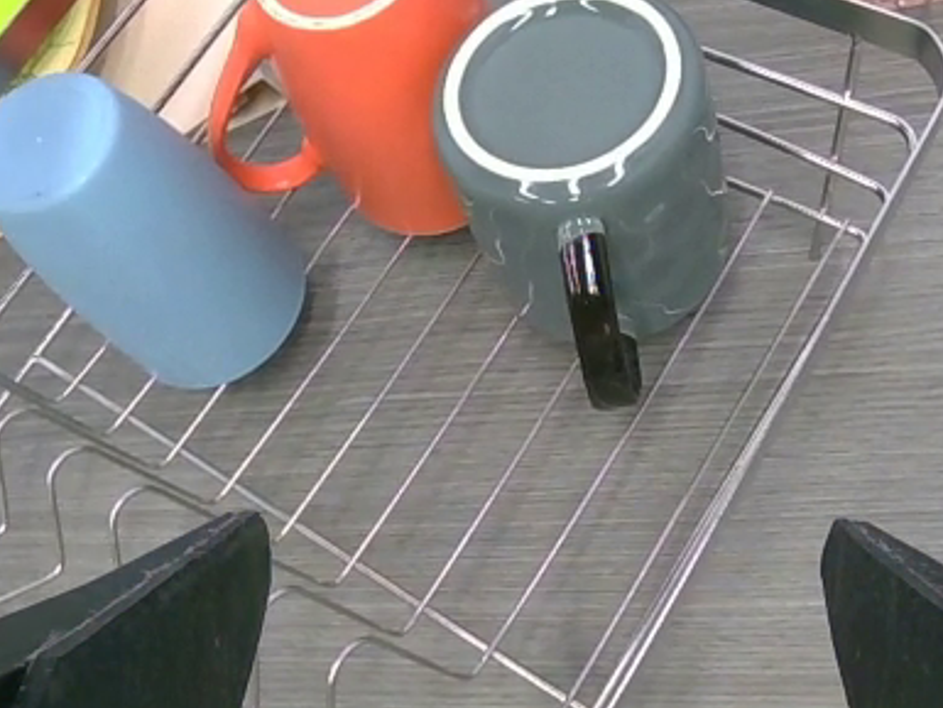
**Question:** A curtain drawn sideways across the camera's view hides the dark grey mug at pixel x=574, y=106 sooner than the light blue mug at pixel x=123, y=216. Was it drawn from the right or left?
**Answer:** right

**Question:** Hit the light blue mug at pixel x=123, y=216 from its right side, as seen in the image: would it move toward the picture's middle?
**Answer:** no

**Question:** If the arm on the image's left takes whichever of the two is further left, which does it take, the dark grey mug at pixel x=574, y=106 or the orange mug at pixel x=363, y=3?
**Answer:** the orange mug

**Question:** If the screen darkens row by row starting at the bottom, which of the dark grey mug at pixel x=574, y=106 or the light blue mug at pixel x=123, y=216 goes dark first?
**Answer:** the light blue mug

